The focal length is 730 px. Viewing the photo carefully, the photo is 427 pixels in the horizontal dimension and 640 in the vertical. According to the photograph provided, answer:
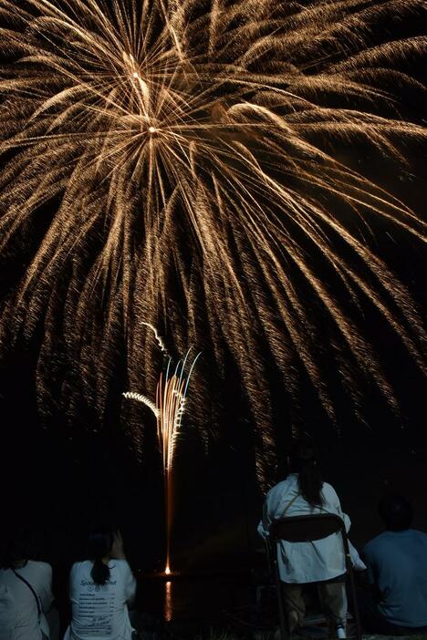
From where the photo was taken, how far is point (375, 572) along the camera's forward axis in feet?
16.5

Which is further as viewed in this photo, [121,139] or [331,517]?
[121,139]

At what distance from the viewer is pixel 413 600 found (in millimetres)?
4871

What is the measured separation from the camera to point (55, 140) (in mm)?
9305

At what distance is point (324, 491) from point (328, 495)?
35 mm

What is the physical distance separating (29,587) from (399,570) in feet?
8.17

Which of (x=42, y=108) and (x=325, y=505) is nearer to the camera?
(x=325, y=505)

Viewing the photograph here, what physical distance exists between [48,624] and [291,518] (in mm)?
2236

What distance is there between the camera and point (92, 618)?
4.69 meters

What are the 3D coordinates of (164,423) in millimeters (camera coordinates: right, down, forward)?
(-888, 1883, 13312)

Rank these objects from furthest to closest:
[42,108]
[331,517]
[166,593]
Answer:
[166,593], [42,108], [331,517]

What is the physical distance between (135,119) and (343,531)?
20.1ft

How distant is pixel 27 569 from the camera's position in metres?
5.01

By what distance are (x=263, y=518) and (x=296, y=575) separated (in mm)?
506

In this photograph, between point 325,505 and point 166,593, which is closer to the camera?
point 325,505

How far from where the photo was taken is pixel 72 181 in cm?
965

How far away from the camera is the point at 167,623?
6.51m

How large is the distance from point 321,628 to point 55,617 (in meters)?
2.14

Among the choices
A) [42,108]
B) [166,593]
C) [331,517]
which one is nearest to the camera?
[331,517]

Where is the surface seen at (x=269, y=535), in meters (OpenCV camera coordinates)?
(0.36, 1.37, 4.64)

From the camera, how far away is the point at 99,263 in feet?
33.6

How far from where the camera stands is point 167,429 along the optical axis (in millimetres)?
13195

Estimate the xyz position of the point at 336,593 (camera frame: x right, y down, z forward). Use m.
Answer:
(0.79, 1.77, 4.74)
